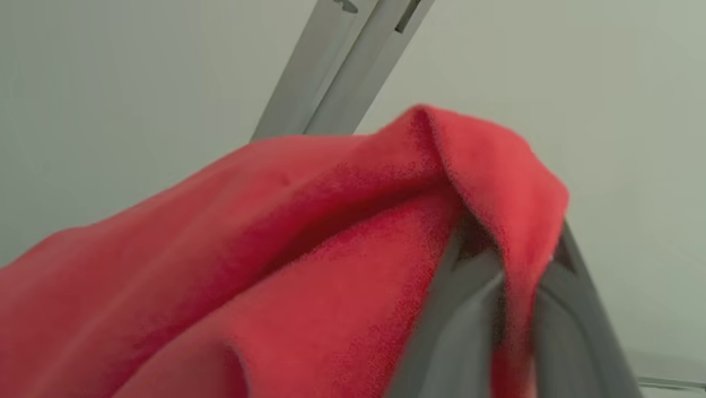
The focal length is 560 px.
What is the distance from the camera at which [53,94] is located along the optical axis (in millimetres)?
483

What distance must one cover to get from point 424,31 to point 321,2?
8.9 centimetres

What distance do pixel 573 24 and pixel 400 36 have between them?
16.3 cm

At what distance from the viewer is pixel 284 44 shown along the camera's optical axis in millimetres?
472

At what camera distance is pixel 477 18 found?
1.534ft

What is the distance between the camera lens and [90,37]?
1.490ft

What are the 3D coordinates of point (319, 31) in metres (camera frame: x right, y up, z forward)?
(-0.028, 0.139, 0.467)

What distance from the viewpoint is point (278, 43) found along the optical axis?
0.470 metres

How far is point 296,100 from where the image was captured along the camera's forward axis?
507mm

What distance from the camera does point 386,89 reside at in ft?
1.668

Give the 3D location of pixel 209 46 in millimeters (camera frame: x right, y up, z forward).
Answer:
(-111, 121, 467)

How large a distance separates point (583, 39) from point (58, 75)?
0.438m

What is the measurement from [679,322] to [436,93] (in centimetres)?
63.8

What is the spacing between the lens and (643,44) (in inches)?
19.46

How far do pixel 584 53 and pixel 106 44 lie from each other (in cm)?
40.5

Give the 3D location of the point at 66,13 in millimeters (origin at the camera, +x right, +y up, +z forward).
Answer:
(-202, 135, 440)

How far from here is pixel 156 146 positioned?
1.716 feet
